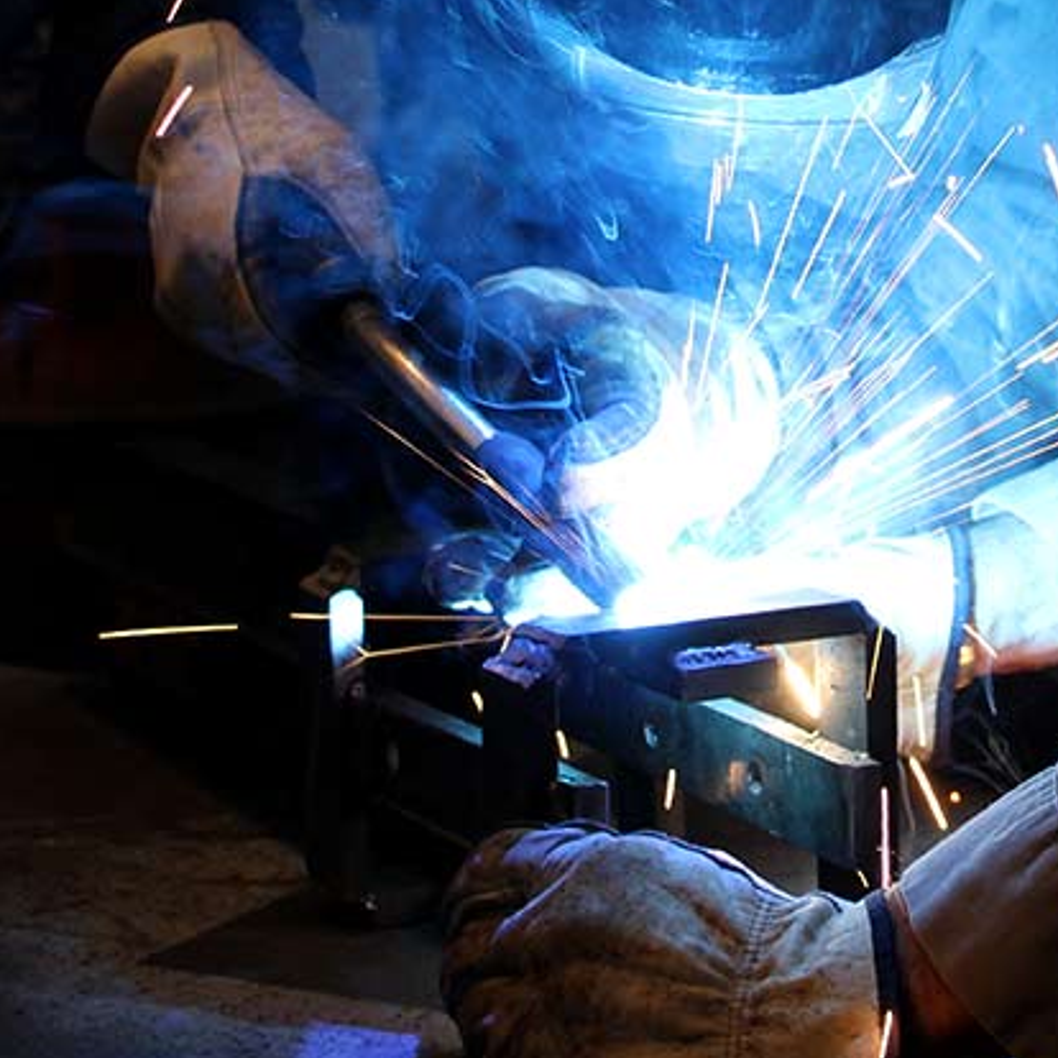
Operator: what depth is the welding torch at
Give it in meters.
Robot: 1.38 metres
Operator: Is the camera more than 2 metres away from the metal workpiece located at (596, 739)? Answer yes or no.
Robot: no
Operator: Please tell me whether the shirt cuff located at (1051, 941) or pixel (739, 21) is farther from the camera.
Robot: pixel (739, 21)
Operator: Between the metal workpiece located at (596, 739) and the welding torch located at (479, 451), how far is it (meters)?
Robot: 0.13 metres
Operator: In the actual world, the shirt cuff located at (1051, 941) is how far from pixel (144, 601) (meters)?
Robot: 0.67 metres
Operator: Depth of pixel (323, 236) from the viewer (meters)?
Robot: 1.55 metres
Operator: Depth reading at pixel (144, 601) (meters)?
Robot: 1.64 metres
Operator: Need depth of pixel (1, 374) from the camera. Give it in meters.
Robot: 1.78 metres
